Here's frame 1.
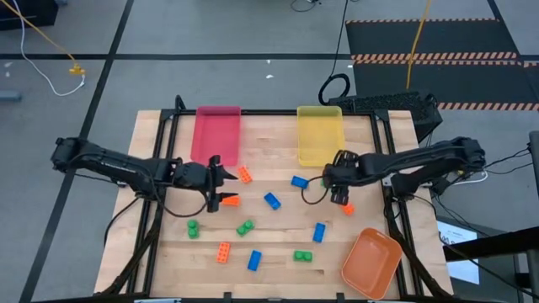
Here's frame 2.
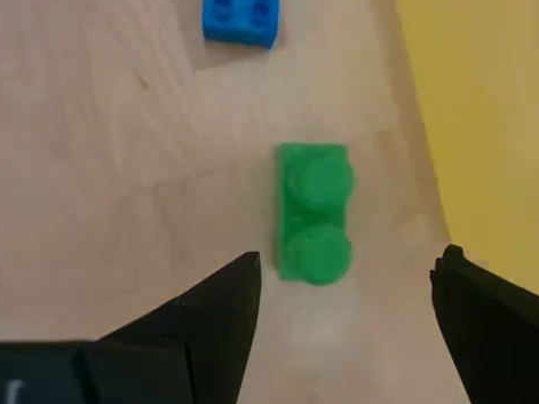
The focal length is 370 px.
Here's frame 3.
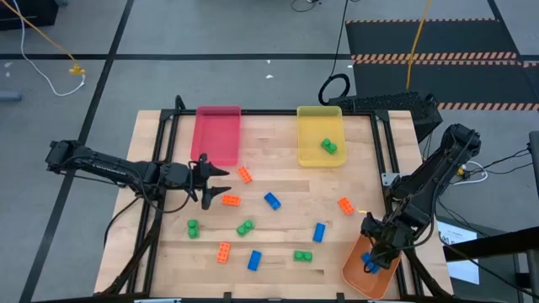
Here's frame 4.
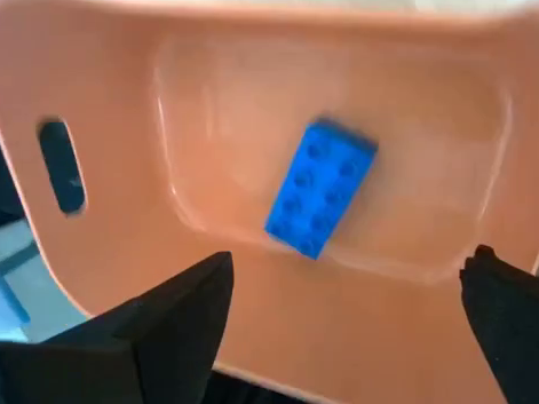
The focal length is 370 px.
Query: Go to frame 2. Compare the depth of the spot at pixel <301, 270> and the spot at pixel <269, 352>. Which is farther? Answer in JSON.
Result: {"estimate": "spot at pixel <269, 352>"}
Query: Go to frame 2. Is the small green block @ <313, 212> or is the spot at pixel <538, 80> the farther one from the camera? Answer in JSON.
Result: {"estimate": "spot at pixel <538, 80>"}
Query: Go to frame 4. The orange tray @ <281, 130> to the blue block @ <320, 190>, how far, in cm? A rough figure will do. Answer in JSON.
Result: {"estimate_cm": 4}
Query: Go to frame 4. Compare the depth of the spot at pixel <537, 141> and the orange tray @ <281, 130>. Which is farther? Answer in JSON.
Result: {"estimate": "orange tray @ <281, 130>"}
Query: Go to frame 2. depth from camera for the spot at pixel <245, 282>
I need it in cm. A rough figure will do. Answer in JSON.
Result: {"estimate_cm": 9}
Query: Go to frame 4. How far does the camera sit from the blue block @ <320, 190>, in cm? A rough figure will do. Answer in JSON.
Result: {"estimate_cm": 16}
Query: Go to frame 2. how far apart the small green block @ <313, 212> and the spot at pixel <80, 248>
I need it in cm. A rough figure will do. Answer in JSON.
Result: {"estimate_cm": 10}
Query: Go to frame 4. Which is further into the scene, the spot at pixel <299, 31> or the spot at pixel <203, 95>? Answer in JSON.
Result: {"estimate": "spot at pixel <203, 95>"}
